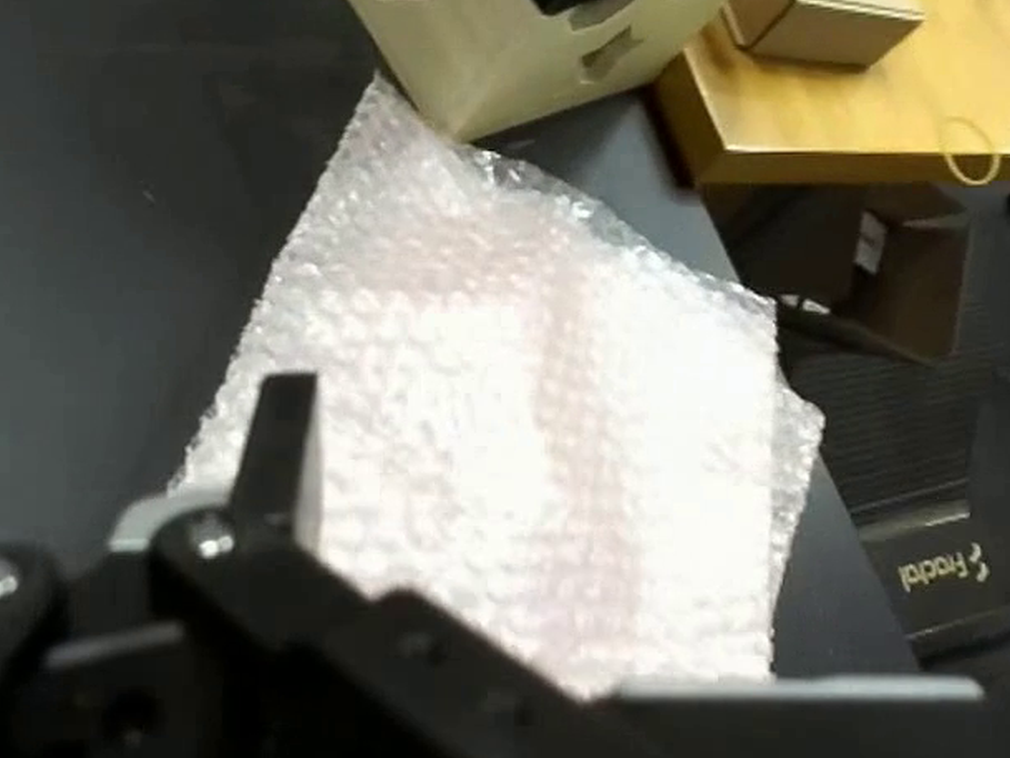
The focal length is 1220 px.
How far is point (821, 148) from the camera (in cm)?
60.9
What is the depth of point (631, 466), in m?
0.483
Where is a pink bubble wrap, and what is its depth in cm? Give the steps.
Location: (490, 408)
Edge pixels: (268, 279), (788, 555)
Apparent size = √((788 − 268)² + (555 − 279)²) = 589 px
Physical size ≈ 23.8 cm
Depth = focal length × physical size ÷ apparent size = 1220 × 23.8 ÷ 589 = 49.3 cm
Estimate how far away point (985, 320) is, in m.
1.790
